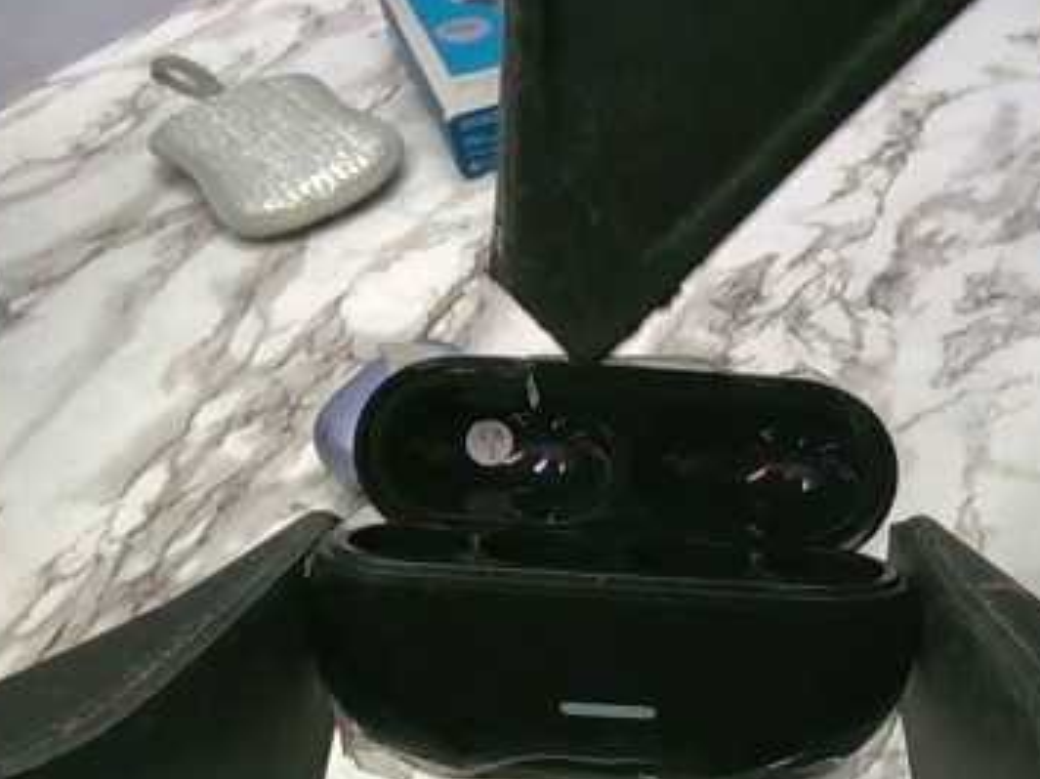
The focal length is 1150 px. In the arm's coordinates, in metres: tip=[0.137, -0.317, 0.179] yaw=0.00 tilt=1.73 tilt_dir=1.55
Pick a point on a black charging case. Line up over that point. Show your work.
Black charging case: pixel (613, 587)
Where the gripper would land: (620, 547)
Gap right in the picture ≈ 0.003 m
Gap up in the picture ≈ -0.024 m
Picture right, in the arm's axes = (cos(yaw), sin(yaw)) = (cos(0.00), sin(0.00)) = (1.000, 0.000)
Picture up, in the arm's axes = (-sin(yaw), cos(yaw)) = (0.000, 1.000)
Move = gap right * picture right + gap up * picture up = 0.003 * (1.000, 0.000) + (-0.024) * (0.000, 1.000) = (0.003, -0.024) m
New position = tip + move = (0.137, -0.317) + (0.003, -0.024) = (0.140, -0.341) m
Distance to move = sqrt(0.003^2 + (-0.024)^2) = 0.024 m
Lined up before the move (within 0.02 m)? 0.024 >= 0.02, so no
